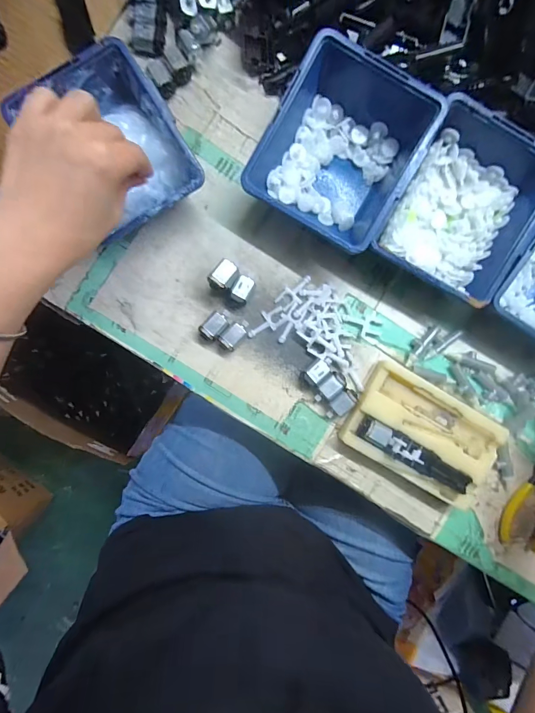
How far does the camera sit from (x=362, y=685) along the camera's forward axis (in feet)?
0.679

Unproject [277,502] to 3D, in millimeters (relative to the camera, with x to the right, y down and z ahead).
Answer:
(13, 187, 443)

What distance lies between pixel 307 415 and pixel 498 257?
22.4cm

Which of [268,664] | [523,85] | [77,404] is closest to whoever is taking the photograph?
[268,664]

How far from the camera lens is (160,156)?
11.85 inches

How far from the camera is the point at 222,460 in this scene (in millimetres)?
377

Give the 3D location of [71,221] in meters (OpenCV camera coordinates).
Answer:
(-0.120, -0.083, 0.213)

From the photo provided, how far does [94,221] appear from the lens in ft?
0.740

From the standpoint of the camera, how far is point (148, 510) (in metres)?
0.401

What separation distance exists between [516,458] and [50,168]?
0.464m

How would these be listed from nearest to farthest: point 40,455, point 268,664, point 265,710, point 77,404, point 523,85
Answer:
1. point 265,710
2. point 268,664
3. point 523,85
4. point 77,404
5. point 40,455

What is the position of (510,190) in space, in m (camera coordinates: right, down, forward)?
(0.225, -0.154, 0.321)

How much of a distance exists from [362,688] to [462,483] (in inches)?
7.72

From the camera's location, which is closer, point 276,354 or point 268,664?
point 268,664

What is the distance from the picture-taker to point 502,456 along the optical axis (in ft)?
1.140

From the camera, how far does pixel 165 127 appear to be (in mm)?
285

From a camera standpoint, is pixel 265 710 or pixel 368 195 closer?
pixel 265 710

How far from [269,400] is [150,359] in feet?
0.393

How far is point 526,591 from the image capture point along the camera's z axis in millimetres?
357

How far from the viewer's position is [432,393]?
33.2 cm

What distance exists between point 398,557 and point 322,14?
0.561 m

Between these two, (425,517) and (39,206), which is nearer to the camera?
(39,206)

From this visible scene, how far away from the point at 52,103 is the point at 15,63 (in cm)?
18.8
